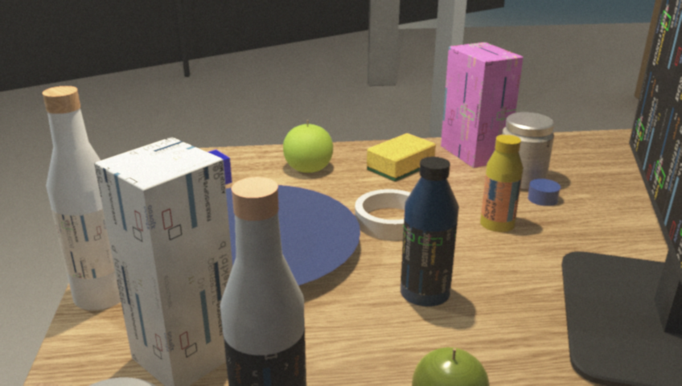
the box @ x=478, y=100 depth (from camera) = 94 cm
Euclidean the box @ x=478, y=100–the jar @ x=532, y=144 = 11 cm
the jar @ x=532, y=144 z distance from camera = 88 cm
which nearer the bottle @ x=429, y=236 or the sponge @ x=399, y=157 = the bottle
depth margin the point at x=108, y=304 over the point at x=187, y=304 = 13 cm
